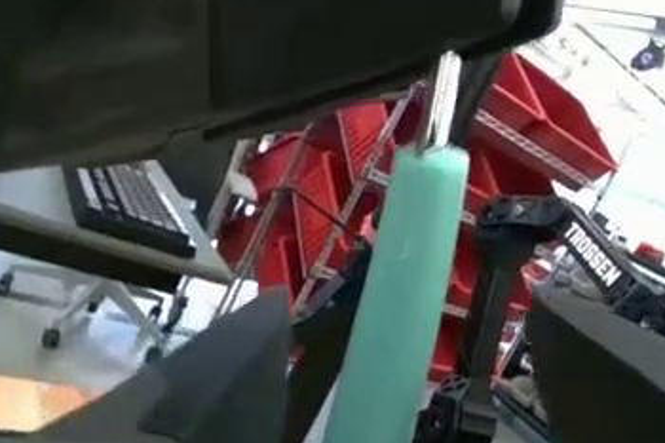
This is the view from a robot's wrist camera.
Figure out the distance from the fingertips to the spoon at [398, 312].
around 3.0 centimetres
